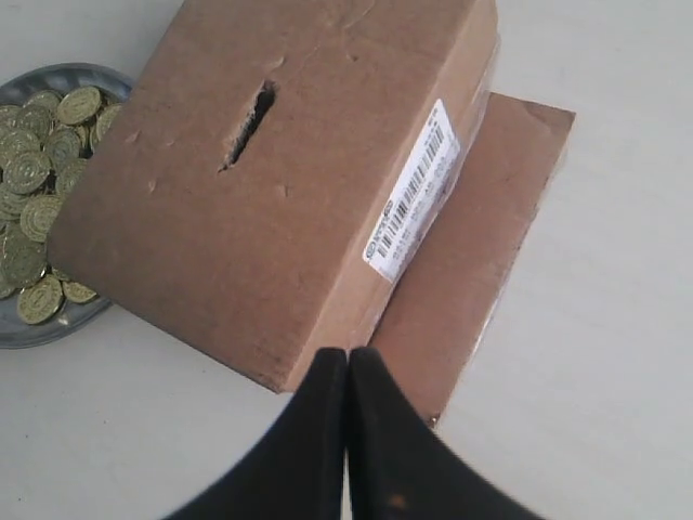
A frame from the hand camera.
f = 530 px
Am I, at my fingertips, closer than 8.6 cm to the white barcode label? nope
Am I, at my fingertips, closer than 10 cm to the sheet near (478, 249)? nope
